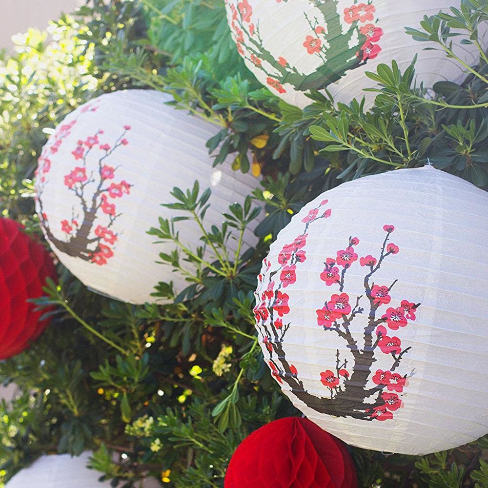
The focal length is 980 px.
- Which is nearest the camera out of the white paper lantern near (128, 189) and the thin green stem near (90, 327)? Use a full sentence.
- When the white paper lantern near (128, 189) and the thin green stem near (90, 327) are compared by distance to the camera, the closer is the white paper lantern.
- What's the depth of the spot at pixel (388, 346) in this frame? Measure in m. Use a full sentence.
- The camera sees the spot at pixel (388, 346) at a depth of 1.05 meters.
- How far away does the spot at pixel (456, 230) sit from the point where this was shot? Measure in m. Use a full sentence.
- Judging by eye, the spot at pixel (456, 230) is 1.07 meters from the camera.
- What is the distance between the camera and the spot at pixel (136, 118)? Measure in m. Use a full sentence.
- The camera's distance to the spot at pixel (136, 118) comes out to 1.41 meters.
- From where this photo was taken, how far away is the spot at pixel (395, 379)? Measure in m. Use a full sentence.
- The distance from the camera to the spot at pixel (395, 379) is 1.06 meters.
